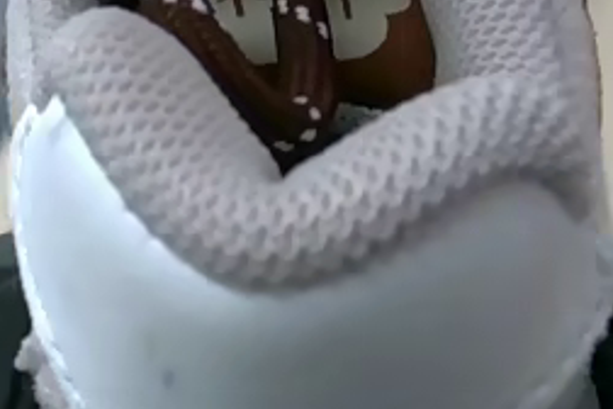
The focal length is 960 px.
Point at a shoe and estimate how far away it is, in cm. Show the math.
Position in the image: (280, 6)
Edges: (13, 165), (597, 115)
Apparent size = sqrt((597 - 13)^2 + (165 - 115)^2) = 586 px
Actual size ≈ 3.8 cm
Distance from the camera = focal length * actual size / apparent size = 960 * 3.8 / 586 = 6.2 cm
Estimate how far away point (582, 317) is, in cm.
6.3
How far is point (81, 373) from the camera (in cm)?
6.1
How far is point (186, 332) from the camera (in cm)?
5.6
